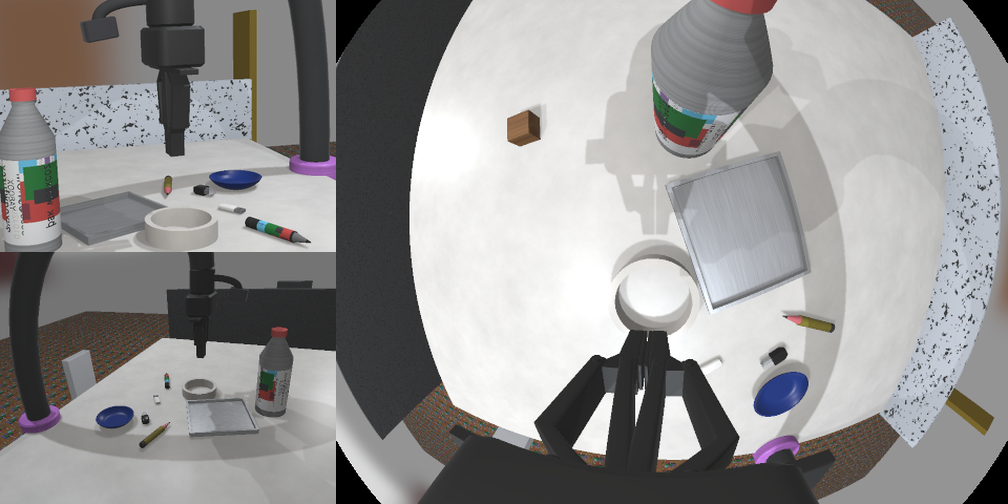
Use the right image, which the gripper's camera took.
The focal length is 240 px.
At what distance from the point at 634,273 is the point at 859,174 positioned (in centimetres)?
31.7

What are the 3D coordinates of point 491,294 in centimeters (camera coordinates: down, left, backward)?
(5.4, 23.2, -24.3)

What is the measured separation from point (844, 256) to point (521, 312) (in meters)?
0.416

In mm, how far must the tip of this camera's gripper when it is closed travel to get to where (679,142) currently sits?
153

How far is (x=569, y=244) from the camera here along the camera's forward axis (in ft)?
0.783

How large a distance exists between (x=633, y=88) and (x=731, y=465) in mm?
2568

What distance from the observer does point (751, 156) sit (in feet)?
0.764

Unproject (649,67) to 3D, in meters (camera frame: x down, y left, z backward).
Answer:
(-0.204, 0.025, -0.210)

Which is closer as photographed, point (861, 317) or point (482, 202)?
point (482, 202)

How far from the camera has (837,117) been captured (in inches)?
8.94

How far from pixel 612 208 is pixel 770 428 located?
1.353 ft

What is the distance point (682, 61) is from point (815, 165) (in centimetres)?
22.6

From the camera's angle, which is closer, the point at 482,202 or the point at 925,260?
the point at 482,202

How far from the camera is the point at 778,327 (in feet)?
0.877

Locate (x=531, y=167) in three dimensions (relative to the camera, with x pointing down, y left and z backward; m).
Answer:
(-0.093, 0.155, -0.222)

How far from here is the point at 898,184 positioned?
0.245 metres

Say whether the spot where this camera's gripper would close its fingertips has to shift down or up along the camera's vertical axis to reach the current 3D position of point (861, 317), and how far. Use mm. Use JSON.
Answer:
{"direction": "down", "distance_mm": 40}

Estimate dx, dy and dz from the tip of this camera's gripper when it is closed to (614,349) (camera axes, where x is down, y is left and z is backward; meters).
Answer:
(0.058, 0.052, -0.114)

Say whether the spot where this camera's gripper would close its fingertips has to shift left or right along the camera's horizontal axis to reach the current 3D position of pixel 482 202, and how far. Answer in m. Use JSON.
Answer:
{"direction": "left", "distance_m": 0.218}

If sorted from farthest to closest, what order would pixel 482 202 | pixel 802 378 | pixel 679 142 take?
pixel 802 378, pixel 482 202, pixel 679 142

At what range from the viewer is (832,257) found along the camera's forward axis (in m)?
0.256

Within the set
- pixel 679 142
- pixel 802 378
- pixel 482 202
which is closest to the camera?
pixel 679 142

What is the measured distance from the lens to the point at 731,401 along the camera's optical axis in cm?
28.4

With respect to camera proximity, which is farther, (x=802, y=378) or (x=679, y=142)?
(x=802, y=378)

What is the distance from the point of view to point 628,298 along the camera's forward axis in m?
0.251

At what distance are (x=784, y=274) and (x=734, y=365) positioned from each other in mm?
129

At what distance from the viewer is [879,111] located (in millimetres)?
225
